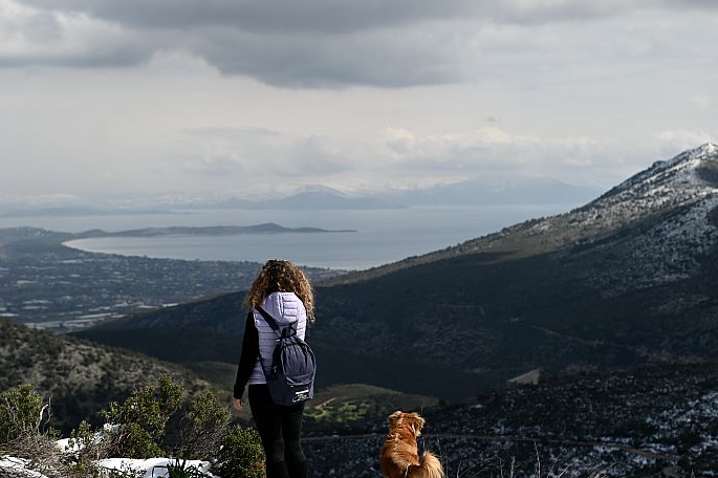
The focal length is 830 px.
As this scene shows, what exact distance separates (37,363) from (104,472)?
162 ft

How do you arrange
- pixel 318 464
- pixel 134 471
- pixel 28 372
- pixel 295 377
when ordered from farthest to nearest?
pixel 28 372 → pixel 318 464 → pixel 134 471 → pixel 295 377

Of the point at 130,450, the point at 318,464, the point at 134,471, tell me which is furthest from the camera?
the point at 318,464

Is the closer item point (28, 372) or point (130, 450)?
point (130, 450)

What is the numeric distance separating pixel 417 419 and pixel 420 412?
51683 mm

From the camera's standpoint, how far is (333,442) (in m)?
48.7

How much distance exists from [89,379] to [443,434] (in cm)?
2382

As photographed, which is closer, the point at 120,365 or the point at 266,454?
the point at 266,454

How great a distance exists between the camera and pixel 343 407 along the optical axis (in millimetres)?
69535

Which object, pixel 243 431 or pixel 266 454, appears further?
pixel 243 431

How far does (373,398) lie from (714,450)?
38.5 meters

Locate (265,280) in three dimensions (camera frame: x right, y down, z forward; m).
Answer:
(-0.87, 0.39, 7.73)

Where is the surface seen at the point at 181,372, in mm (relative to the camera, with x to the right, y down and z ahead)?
(-14077, 10614, 65741)

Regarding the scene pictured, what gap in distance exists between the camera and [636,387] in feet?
168

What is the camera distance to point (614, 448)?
40642 millimetres

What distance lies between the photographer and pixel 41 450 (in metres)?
8.08

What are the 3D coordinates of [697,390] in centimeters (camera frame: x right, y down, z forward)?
(1837, 823, 4738)

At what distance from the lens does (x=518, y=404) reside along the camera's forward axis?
51852 millimetres

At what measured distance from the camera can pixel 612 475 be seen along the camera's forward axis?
36046 mm

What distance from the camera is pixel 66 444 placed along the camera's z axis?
10236mm

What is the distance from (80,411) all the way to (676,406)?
3400 centimetres

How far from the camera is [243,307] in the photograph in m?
7.72

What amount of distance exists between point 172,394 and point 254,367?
4464mm
